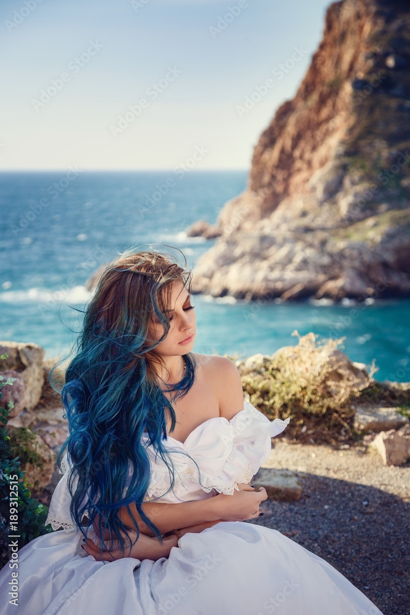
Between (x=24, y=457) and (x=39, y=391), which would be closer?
(x=24, y=457)

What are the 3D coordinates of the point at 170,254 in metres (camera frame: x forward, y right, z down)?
(2.02, -0.14, -0.21)

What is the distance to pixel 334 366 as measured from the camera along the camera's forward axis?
5.08m

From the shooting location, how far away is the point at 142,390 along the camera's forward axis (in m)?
1.86

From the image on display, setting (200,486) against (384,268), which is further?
(384,268)

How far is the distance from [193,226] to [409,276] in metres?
31.2

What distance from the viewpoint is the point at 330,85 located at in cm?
4006

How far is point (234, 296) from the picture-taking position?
28.9 m

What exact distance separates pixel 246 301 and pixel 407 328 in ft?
28.2

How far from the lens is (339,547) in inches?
121

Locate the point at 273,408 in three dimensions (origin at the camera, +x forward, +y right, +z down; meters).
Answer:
(4.94, 0.67, 0.98)

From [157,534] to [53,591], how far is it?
39 centimetres

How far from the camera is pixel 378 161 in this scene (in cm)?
3212

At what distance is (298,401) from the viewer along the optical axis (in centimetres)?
492

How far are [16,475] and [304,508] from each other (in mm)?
2005

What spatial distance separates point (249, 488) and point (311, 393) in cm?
299

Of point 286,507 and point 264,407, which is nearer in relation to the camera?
point 286,507

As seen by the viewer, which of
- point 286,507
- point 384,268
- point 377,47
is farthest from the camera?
point 377,47

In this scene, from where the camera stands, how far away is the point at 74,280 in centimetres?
3878

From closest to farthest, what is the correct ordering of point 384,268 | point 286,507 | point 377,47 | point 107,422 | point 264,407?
point 107,422 → point 286,507 → point 264,407 → point 384,268 → point 377,47

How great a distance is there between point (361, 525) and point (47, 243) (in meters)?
53.9

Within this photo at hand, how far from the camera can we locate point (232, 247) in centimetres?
2942

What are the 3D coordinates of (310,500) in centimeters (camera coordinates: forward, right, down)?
(363, 76, 139)
